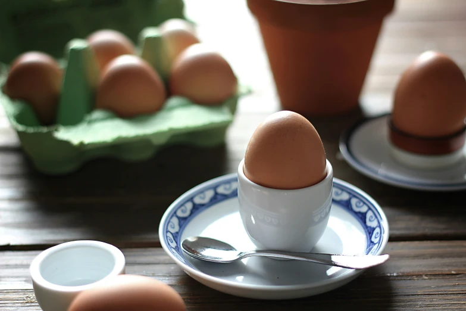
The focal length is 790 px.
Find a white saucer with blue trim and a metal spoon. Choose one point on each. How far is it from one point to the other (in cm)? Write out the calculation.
White saucer with blue trim: pixel (266, 271), depth ≈ 45.2 cm
Metal spoon: pixel (233, 254), depth ≈ 45.9 cm
Difference in the image plane ≈ 2.1 cm
Depth difference = 45.9 − 45.2 = 0.7 cm
Distance = √(difference in the image plane² + depth difference²) = √(2.1² + 0.7²) = 2.2 cm
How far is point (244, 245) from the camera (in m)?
0.482
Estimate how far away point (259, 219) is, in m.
0.451
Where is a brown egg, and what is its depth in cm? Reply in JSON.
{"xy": [285, 153], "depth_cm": 43.7}
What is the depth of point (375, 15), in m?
0.641
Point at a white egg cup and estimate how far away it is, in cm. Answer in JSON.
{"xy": [284, 213], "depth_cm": 44.2}
